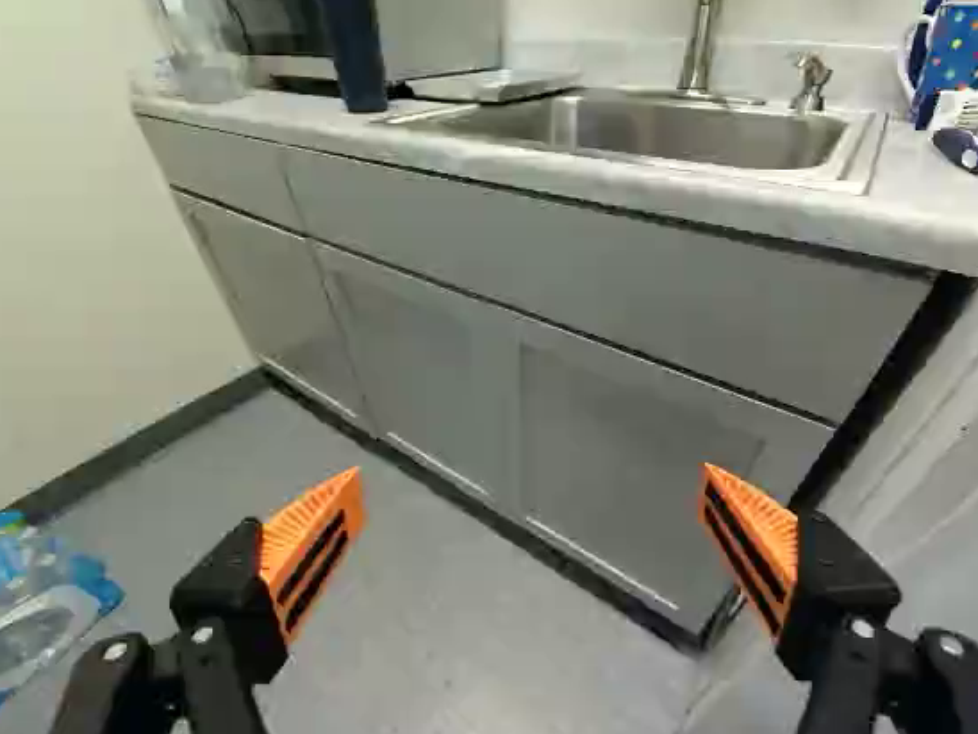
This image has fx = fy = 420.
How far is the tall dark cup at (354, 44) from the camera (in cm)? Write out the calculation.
Real size ≈ 7.4 cm
Edges: (330, 49), (379, 41)
Apparent size = √((379 - 330)² + (49 - 41)²) = 50 px
Distance from the camera = focal length · real size / apparent size = 420 · 7.4 / 50 = 62.2 cm
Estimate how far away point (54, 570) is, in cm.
76.5
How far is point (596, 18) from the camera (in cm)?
86.1
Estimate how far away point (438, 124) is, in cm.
64.3
